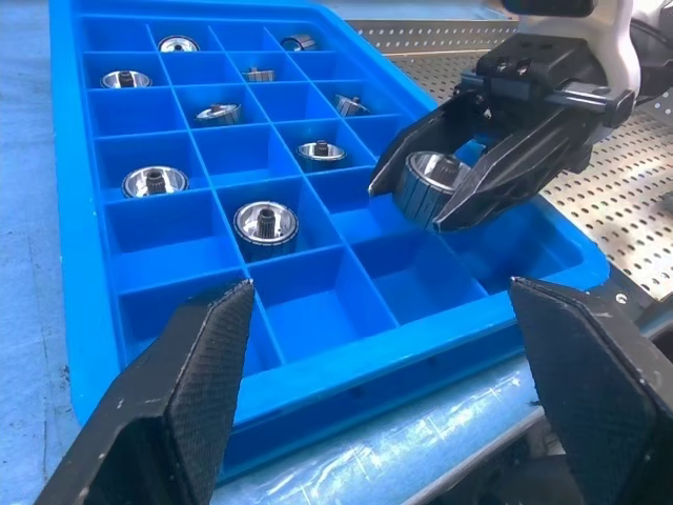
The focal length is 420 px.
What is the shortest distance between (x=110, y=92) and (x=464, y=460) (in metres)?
0.293

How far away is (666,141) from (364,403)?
0.567 meters

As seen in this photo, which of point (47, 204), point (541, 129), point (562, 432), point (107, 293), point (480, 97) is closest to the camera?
point (562, 432)

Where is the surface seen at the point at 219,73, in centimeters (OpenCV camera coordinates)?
(-9.5, -14.8, 33.3)

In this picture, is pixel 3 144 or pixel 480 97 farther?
pixel 3 144

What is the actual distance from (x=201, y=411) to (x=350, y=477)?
114 millimetres

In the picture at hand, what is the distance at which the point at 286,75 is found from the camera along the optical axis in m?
0.349

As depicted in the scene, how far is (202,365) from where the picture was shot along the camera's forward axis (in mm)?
70

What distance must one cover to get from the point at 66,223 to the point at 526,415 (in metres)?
0.217

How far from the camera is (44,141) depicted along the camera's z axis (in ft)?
0.919

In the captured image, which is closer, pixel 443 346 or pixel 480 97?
pixel 443 346

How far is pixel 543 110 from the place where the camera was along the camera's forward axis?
18.3 centimetres

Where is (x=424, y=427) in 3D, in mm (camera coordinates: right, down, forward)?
(39, 76, 182)

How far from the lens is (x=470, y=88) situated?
0.692 feet

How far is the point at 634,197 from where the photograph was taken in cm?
40.1

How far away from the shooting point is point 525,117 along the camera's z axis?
192 mm

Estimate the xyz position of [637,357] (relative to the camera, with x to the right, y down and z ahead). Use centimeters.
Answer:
(4.8, 1.6, 6.5)

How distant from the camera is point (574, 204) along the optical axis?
371 millimetres

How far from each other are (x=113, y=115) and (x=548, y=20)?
0.262 m

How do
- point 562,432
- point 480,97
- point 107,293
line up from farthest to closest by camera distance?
1. point 480,97
2. point 107,293
3. point 562,432

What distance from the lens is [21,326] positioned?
0.187m

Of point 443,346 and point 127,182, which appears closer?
point 443,346

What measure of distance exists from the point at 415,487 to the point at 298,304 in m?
0.101
